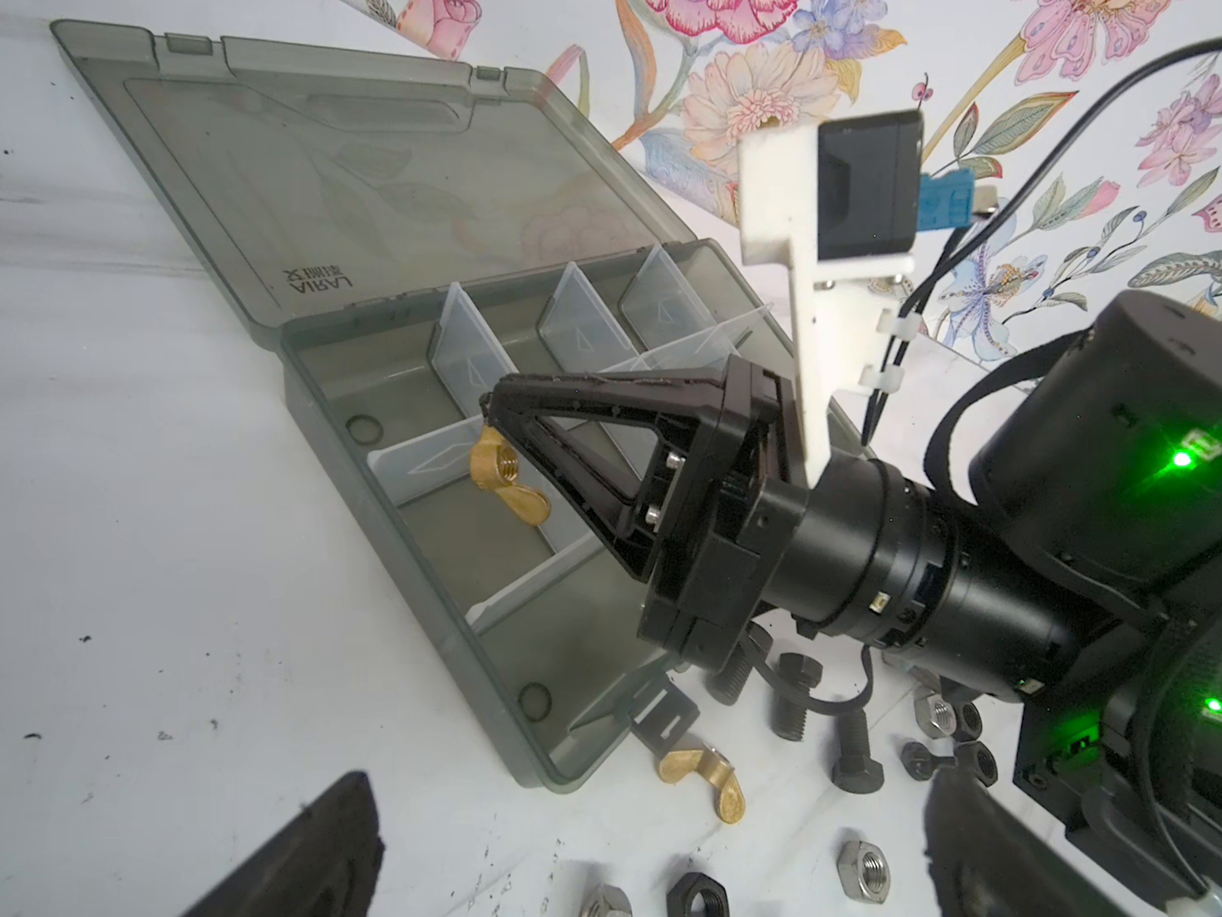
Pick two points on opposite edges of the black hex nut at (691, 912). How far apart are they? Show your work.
Physical size: about 2.7 cm
Endpoints: (667, 912), (729, 912)
Size in the image = 729 - 667 = 62 px
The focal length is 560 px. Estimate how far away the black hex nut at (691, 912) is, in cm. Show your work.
Depth = focal length * physical size / size in the image = 560 * 2.7 / 62 = 24.4 cm
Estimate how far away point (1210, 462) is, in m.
0.124
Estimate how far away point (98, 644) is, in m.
0.186
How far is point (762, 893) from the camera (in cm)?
26.4
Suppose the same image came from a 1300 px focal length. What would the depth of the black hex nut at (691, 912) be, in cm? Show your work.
Depth = focal length * physical size / size in the image = 1300 * 2.7 / 62 = 56.6 cm
